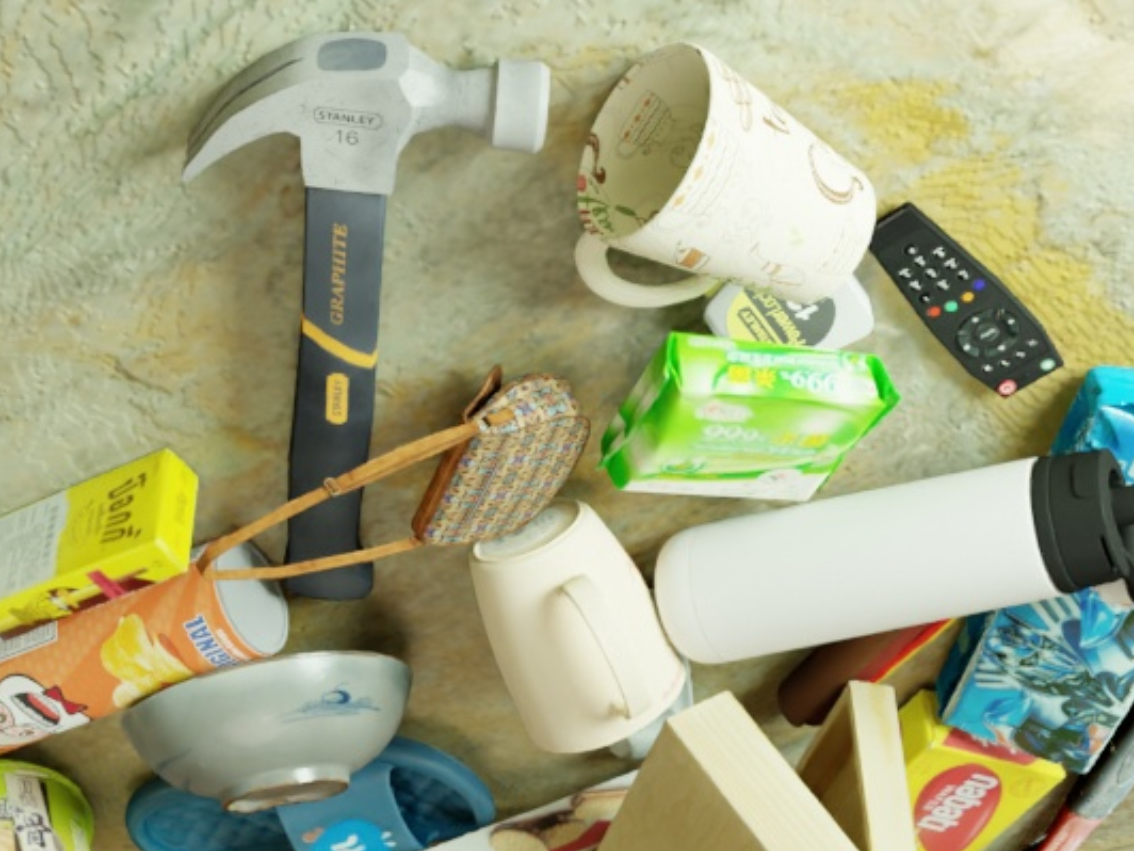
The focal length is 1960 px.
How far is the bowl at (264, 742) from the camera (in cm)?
100.4
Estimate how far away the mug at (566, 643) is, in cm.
93.6
